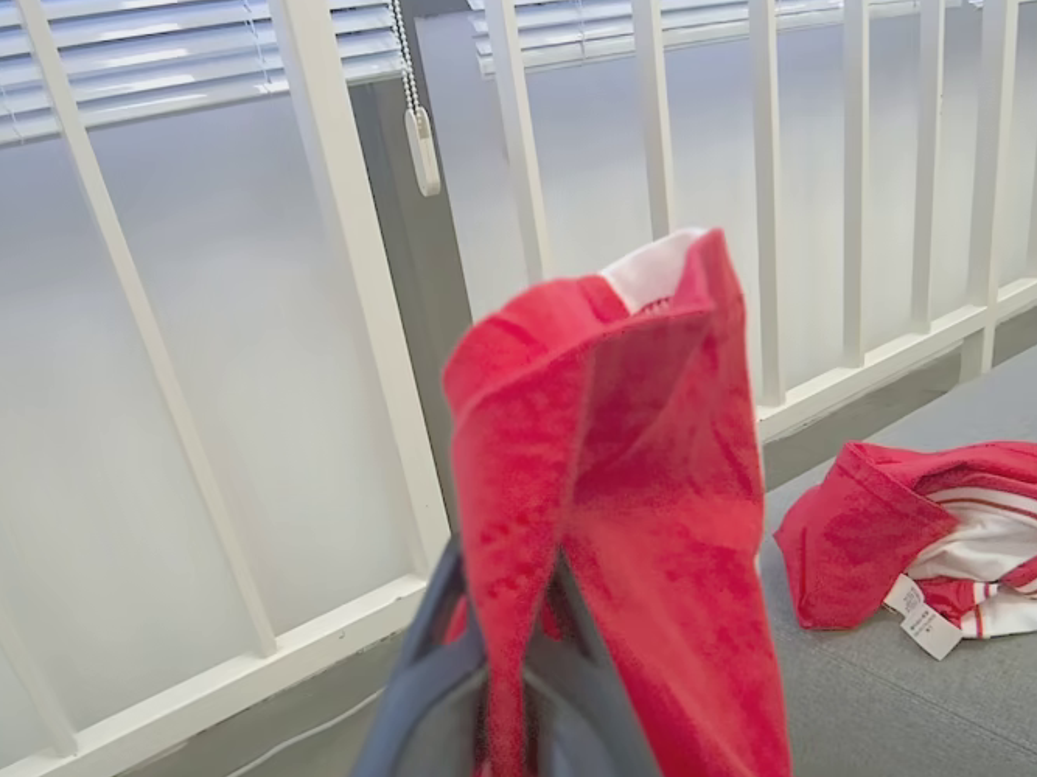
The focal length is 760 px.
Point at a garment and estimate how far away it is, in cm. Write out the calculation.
Location: (983, 519)
Endpoints: (949, 451), (949, 620)
Apparent size = 620 - 451 = 169 px
Actual size: about 11.3 cm
Distance from the camera = focal length * actual size / apparent size = 760 * 11.3 / 169 = 50.8 cm
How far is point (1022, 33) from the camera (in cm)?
129.8
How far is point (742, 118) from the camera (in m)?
1.108
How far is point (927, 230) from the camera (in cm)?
122.2
